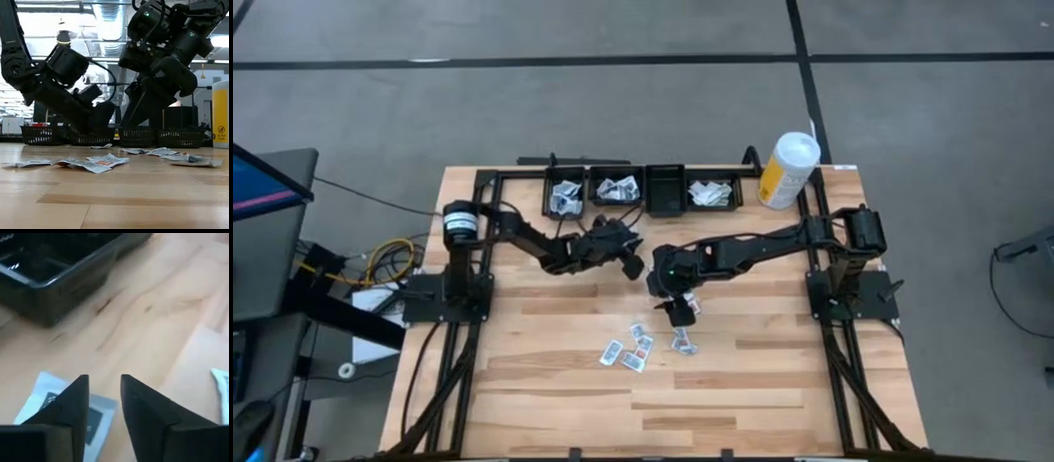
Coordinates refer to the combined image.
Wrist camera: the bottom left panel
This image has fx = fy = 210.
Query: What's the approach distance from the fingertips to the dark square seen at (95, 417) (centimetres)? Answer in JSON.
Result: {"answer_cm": 0.8}
